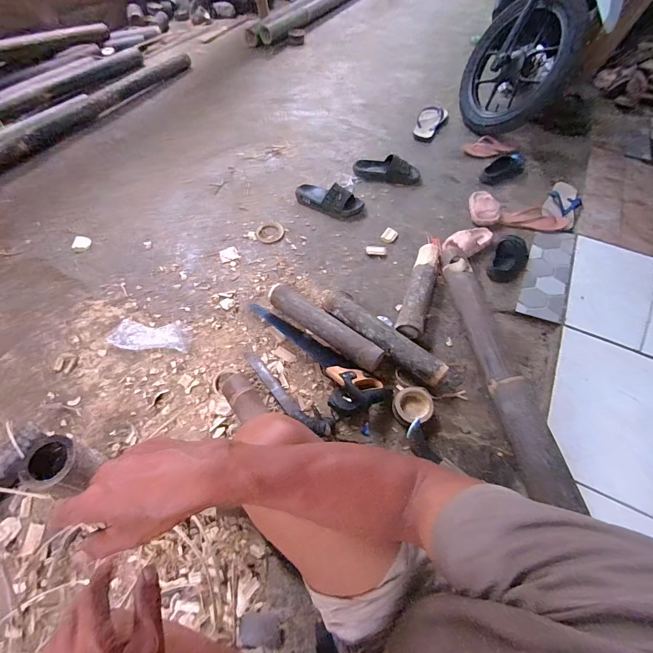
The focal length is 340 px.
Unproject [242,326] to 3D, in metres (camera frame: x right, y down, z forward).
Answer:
(-0.238, 0.001, 0.946)

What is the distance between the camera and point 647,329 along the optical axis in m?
0.914

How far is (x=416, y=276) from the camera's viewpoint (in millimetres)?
957

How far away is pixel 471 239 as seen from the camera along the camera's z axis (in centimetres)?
106.2

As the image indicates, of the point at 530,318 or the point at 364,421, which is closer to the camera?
the point at 364,421

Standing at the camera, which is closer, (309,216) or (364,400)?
(364,400)

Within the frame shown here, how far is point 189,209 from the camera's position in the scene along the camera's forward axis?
1.073 m

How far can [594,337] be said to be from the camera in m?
0.863

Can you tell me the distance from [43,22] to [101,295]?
1.549 metres

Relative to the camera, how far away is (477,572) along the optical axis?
0.245 metres

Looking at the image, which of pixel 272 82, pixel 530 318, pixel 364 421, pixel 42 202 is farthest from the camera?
pixel 272 82

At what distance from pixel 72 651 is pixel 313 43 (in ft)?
7.210

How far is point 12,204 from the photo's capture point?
1129 millimetres

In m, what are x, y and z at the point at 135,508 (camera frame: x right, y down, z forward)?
(-0.150, 0.143, 0.263)

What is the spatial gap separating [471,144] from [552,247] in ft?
1.870

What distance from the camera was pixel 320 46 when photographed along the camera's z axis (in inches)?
64.96

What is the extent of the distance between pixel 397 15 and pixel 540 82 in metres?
0.985

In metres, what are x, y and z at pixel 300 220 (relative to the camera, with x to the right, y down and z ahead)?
(-0.089, -0.368, 1.164)

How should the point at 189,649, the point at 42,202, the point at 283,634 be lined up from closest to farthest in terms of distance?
the point at 189,649
the point at 283,634
the point at 42,202

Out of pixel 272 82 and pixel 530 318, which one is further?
pixel 272 82

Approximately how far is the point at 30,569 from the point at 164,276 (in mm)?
726

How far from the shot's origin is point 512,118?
141.2cm

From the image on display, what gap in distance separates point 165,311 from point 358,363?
0.577 m
